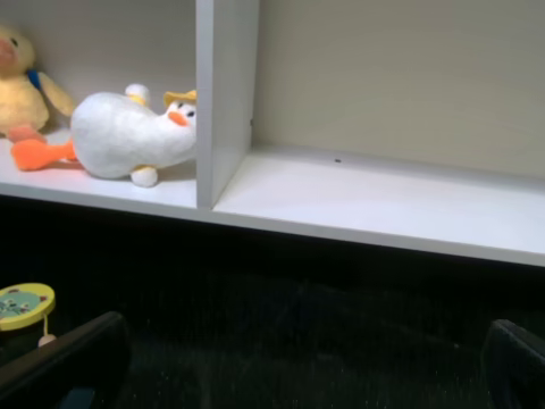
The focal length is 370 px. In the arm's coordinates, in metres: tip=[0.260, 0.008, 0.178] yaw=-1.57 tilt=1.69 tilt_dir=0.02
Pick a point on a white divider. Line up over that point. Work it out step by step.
White divider: pixel (224, 102)
Going straight down, the gripper lands: below the picture
Gap right in the picture ≈ -0.090 m
Gap up in the picture ≈ 0.241 m
Picture right, in the arm's axes = (cos(yaw), sin(yaw)) = (cos(-1.57), sin(-1.57)) = (0.001, -1.000)
Picture up, in the arm's axes = (-sin(yaw), cos(yaw)) = (1.000, 0.001)
Move = gap right × picture right + gap up × picture up = -0.090 × (0.001, -1.000) + 0.241 × (1.000, 0.001) = (0.241, 0.090) m
Target = tip + move = (0.260, 0.008) + (0.241, 0.090) = (0.501, 0.098) m
Distance to move = √(0.241² + 0.090²) = 0.257 m
Lined up already (within 0.02 m)? 0.257 ≥ 0.02, so no
